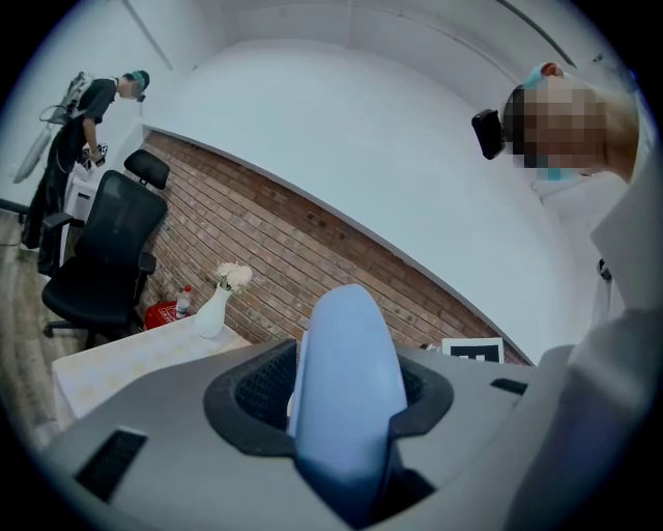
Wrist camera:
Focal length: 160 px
The spot at pixel 408,276 sits 0.814 m from the camera.
The range from the camera to the spot at pixel 264,230 is 0.799 m.
The depth at the spot at pixel 424,335 is 0.793 m.
Along the camera's viewing axis, the spot at pixel 387,150 is 0.704 m out.
The depth of the spot at pixel 412,308 minus the depth of the spot at pixel 416,250 comes out to 0.127 m.
The z-distance from the camera to the spot at pixel 268,236 is 0.796 m.
